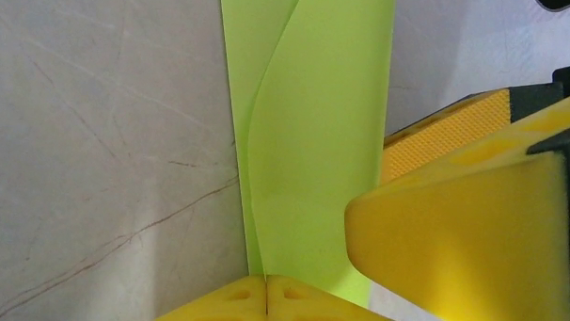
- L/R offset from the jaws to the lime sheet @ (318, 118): 1.5 cm to the right.
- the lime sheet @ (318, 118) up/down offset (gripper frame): 3.5 cm up.
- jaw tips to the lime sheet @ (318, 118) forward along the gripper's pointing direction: 3.4 cm.
